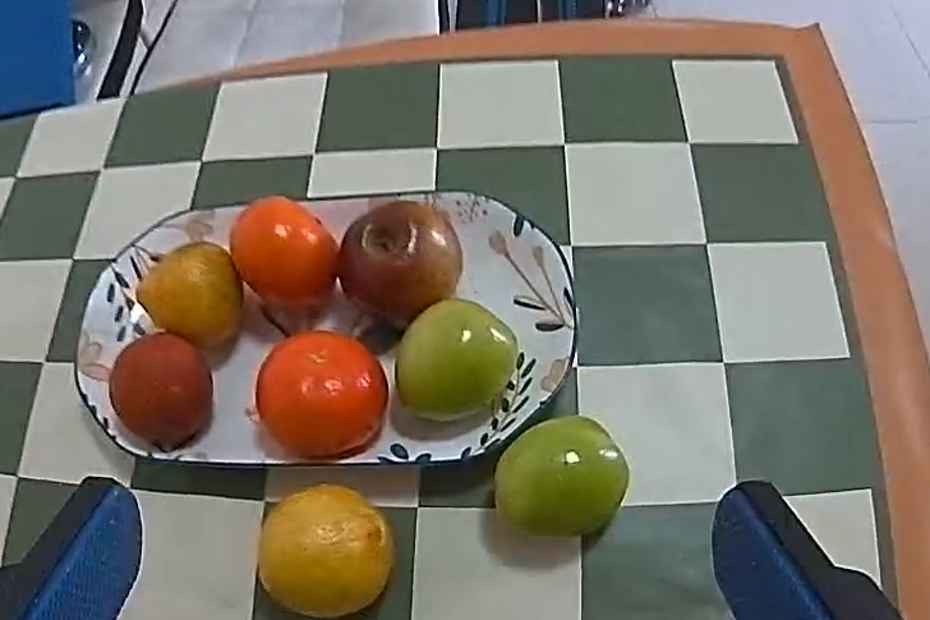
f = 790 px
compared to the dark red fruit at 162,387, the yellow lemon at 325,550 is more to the right in this shot.
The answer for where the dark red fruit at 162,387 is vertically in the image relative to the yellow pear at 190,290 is down.
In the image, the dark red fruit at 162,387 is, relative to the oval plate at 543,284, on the left.
